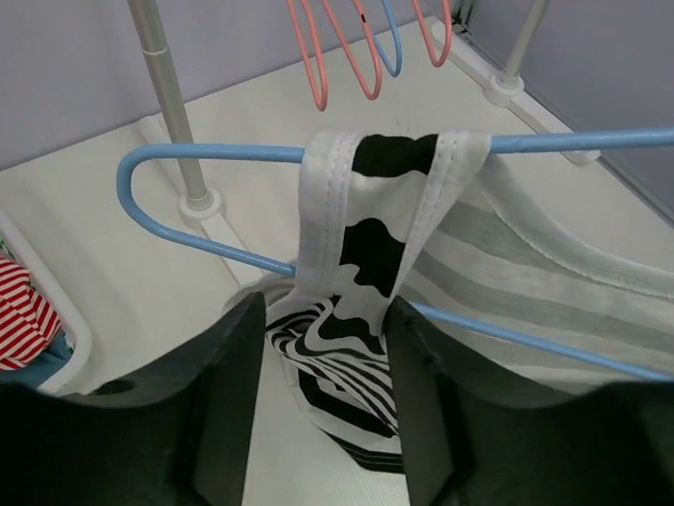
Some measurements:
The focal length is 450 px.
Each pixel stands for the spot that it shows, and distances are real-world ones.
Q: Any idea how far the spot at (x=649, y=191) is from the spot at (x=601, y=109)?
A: 0.157 meters
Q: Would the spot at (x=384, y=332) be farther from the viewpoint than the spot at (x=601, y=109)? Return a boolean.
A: false
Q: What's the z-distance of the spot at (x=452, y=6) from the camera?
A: 0.860 meters
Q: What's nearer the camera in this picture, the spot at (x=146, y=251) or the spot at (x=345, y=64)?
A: the spot at (x=146, y=251)
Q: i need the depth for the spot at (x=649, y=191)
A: 0.672 meters
